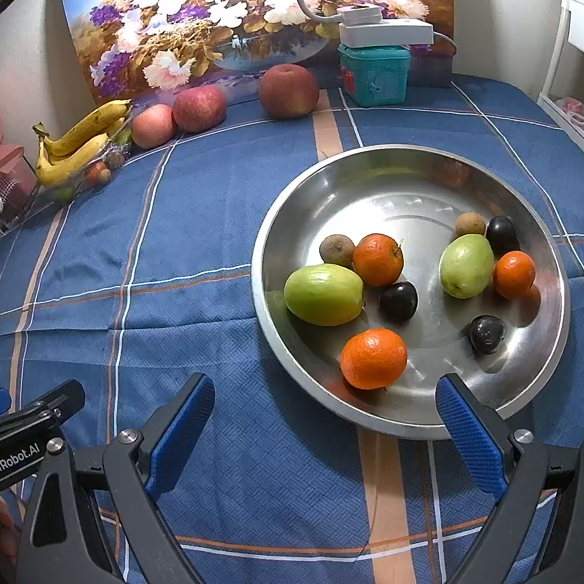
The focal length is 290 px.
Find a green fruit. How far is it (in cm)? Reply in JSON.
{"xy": [323, 294], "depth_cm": 17.0}
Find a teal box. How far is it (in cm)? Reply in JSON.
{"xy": [375, 74], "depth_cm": 27.3}
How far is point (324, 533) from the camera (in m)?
0.135
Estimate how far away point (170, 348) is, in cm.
19.8
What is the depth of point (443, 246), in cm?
21.7
